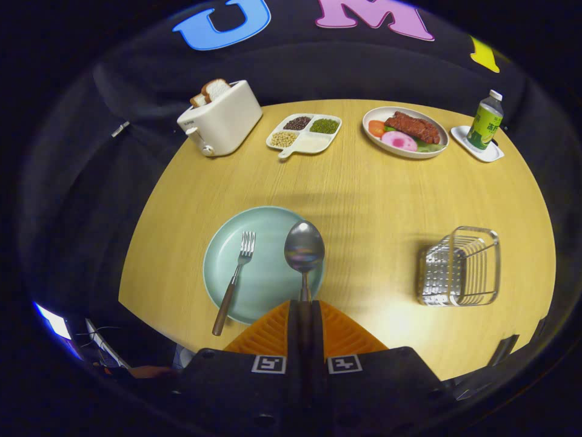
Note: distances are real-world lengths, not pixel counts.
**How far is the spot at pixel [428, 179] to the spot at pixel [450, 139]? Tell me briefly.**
The distance is about 19.1 cm.

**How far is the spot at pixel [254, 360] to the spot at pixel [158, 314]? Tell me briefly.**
The distance is about 41.7 cm.

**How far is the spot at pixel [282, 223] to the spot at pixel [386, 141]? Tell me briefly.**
The distance is about 29.7 cm.

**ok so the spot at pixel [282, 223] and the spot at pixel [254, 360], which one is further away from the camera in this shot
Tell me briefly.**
The spot at pixel [282, 223] sits farther back.

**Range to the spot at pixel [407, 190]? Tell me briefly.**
I'd estimate 30.7 cm.

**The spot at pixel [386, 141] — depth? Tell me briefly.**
I'd say 36.1 cm.

